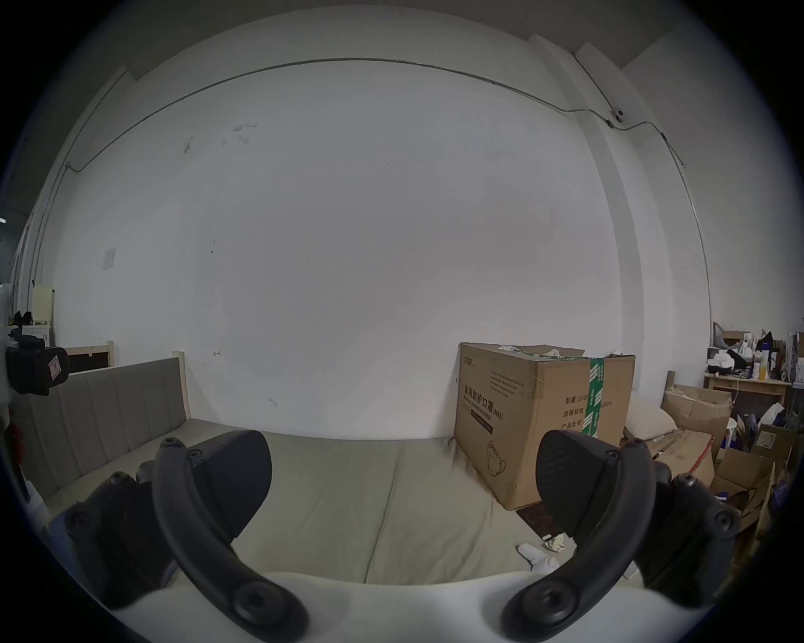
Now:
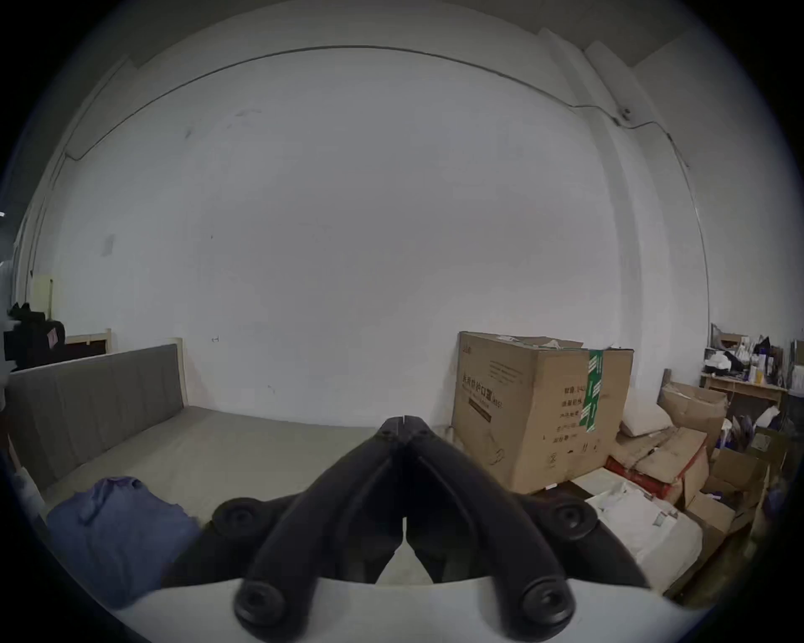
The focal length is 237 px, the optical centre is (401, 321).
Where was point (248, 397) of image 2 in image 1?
[250, 410]
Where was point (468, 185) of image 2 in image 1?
[466, 195]
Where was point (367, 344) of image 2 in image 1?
[368, 357]
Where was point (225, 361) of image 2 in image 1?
[227, 375]
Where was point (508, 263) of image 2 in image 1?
[507, 272]
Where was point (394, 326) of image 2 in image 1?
[394, 339]
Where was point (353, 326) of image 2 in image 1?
[354, 339]
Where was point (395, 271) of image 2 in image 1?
[394, 284]
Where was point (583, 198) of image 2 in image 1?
[580, 204]
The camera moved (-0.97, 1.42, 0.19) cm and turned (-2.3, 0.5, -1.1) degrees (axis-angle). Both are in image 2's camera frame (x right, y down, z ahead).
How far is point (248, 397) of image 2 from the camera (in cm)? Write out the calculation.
In image 1: (250, 410)
Lens distortion: too large to triangulate
Estimated depth ≈ 102.3 cm
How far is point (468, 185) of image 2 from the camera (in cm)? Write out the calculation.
In image 1: (466, 195)
Lens distortion: too large to triangulate
Estimated depth ≈ 113.3 cm
